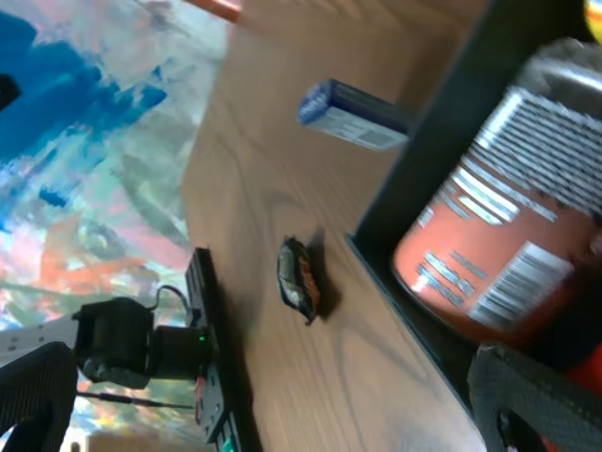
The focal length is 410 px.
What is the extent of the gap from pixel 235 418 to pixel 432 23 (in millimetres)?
400

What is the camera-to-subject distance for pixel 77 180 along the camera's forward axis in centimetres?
90.6

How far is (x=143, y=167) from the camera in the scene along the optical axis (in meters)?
0.946

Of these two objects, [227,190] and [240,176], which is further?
[227,190]

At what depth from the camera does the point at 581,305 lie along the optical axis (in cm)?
18.0

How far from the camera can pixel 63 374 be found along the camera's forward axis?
8.6 centimetres

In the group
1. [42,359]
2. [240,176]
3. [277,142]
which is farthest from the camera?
[240,176]

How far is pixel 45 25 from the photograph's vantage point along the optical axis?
734mm

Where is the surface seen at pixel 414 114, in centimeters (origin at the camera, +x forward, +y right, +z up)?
(30.1, 8.1, 8.0)

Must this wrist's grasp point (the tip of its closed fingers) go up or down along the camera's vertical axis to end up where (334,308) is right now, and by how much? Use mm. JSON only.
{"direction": "down", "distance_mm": 33}

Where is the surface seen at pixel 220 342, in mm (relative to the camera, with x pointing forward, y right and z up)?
(490, -99, -141)

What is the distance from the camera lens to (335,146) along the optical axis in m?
0.385

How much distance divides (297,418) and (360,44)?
341 mm

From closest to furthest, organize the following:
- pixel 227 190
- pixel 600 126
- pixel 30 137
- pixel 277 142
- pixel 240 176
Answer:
1. pixel 600 126
2. pixel 277 142
3. pixel 240 176
4. pixel 227 190
5. pixel 30 137

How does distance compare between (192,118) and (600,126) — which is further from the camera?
(192,118)

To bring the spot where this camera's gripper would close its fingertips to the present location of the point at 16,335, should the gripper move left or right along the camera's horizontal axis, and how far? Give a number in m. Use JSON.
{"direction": "left", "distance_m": 0.304}

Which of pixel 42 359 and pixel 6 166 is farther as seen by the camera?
pixel 6 166

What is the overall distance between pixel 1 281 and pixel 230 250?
2.570 ft

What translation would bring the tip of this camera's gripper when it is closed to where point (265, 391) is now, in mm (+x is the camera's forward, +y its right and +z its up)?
(310, -29, -130)

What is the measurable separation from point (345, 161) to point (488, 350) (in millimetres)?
286

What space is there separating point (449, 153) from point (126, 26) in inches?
31.88

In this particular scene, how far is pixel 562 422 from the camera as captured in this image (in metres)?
0.068

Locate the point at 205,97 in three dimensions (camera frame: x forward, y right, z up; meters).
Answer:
(0.905, -0.218, 0.291)

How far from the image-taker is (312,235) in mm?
389

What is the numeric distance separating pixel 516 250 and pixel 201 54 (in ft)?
2.794

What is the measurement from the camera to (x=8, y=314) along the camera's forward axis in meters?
1.033

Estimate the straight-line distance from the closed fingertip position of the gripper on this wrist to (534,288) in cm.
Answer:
10.6
